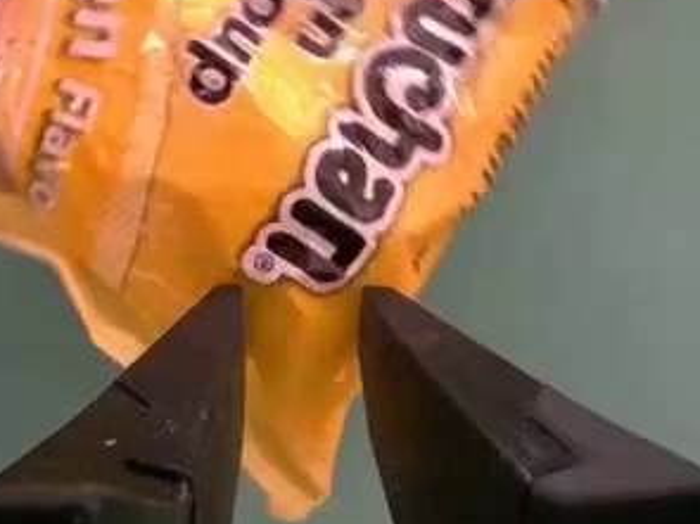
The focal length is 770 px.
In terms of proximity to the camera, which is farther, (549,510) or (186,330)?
(186,330)

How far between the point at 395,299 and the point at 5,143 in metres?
0.058

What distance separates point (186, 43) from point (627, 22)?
8.9cm

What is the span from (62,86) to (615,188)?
0.101m

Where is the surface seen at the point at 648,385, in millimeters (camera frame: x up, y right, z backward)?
(-22, 53, -149)

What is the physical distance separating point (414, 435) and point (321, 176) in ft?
0.118

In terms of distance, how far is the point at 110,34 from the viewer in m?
0.102

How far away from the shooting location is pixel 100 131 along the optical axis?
0.102m

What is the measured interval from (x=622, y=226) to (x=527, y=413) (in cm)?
8.4

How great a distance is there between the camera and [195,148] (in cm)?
10.3

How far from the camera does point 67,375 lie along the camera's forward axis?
13.7 cm

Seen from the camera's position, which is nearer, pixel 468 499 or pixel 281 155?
pixel 468 499

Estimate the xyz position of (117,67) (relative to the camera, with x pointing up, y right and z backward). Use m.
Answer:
(0.027, -0.032, -0.102)

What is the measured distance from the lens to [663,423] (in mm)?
149

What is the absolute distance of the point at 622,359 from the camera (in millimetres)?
149

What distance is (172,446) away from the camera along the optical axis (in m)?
0.063

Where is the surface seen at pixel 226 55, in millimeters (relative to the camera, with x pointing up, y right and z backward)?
(29, -17, -103)

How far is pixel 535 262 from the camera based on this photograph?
147 millimetres

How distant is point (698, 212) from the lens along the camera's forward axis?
15.0 centimetres

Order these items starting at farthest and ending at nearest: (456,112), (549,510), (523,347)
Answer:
1. (523,347)
2. (456,112)
3. (549,510)

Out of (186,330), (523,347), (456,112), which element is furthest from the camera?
(523,347)

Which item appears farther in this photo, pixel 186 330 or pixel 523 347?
pixel 523 347

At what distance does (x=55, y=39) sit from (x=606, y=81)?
0.100 metres
